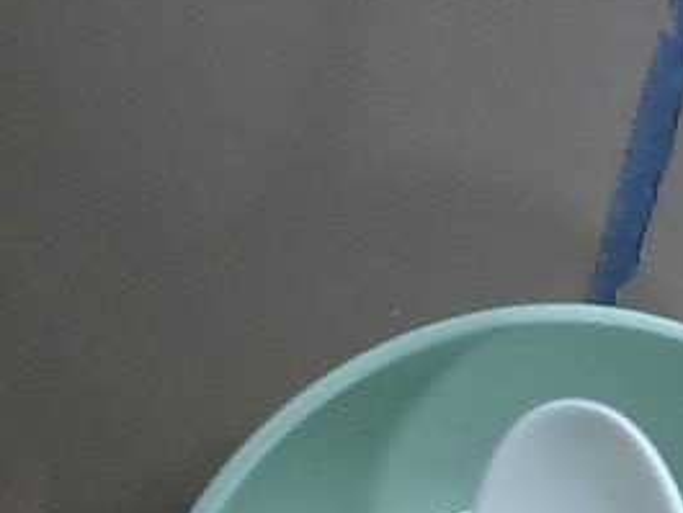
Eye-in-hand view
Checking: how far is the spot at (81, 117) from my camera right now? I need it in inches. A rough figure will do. 9
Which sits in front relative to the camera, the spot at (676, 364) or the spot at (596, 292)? spot at (676, 364)
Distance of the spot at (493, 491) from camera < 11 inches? Yes
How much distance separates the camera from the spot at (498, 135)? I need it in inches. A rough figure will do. 10
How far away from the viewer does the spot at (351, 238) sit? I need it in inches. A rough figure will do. 10
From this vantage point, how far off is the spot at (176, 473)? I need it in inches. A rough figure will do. 9
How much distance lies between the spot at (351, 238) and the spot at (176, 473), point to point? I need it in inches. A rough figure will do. 2
